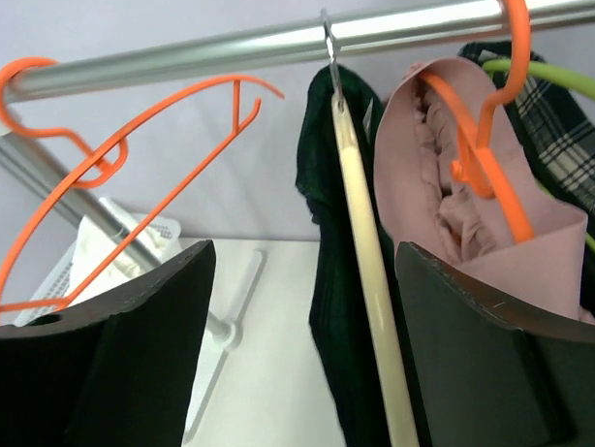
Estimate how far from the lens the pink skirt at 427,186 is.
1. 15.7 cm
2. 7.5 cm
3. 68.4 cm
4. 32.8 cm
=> 4.
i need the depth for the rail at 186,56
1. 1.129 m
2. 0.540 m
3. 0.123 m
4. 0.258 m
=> 4.
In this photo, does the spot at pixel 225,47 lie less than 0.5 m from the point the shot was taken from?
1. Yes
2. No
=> 1.
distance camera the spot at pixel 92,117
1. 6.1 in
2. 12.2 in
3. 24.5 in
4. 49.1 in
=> 3.
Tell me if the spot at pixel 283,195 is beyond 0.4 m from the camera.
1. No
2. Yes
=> 2.
